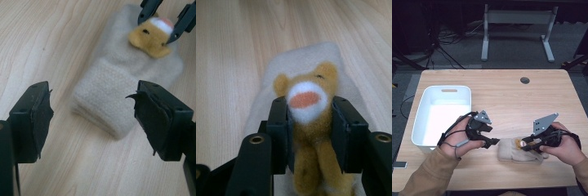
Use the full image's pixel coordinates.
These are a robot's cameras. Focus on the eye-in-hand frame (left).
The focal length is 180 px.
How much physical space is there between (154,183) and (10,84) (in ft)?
0.657

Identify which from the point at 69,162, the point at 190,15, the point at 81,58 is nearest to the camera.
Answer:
the point at 190,15

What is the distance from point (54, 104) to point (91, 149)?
0.223 feet

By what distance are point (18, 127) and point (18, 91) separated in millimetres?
144

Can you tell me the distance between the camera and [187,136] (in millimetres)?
80

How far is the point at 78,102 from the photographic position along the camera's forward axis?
0.196 meters

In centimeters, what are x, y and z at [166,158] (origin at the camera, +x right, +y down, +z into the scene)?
(3.1, 2.8, 8.4)

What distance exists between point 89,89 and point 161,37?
0.085 m

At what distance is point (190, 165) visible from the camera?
7.4cm

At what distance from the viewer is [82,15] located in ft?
0.911

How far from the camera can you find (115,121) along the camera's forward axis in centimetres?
19.5

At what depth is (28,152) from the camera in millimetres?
78

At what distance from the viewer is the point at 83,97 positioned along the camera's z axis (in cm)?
19.2

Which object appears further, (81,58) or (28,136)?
(81,58)

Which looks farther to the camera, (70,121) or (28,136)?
(70,121)

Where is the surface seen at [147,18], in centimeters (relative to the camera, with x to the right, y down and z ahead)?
(4.5, -7.3, 16.6)

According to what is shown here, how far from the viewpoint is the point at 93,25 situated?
0.273 metres
